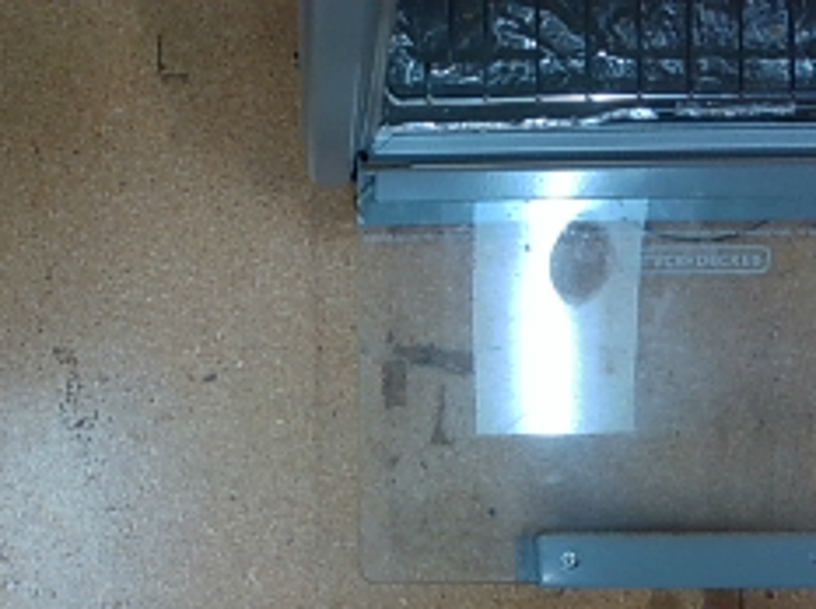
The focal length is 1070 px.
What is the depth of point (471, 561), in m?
0.516
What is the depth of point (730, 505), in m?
0.514
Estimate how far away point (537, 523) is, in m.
0.515
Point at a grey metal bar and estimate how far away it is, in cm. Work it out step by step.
Pixel: (562, 561)
Edge pixels: (667, 533), (667, 586)
Apparent size = 586 - 533 = 53 px
Physical size ~ 2.2 cm
Distance = focal length * physical size / apparent size = 1070 * 2.2 / 53 = 44.4 cm
